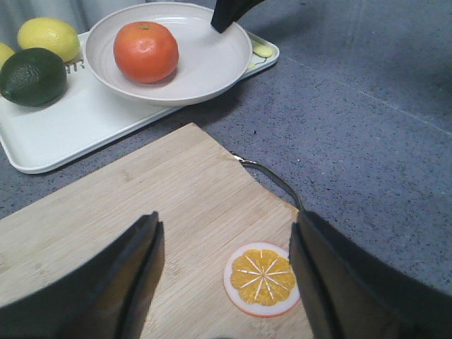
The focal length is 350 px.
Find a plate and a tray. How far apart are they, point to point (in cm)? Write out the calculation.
Plate: pixel (198, 80), depth: about 43.5 cm
Tray: pixel (41, 138), depth: about 40.5 cm
Offset across the image: about 19.5 cm
Depth offset = 43.5 - 40.5 = 3.0 cm
Distance = sqrt(offset across the image^2 + depth offset^2) = sqrt(19.5^2 + 3.0^2) = 19.7 cm
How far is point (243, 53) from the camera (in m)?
0.439
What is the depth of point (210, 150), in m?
0.360
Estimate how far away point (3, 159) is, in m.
0.386
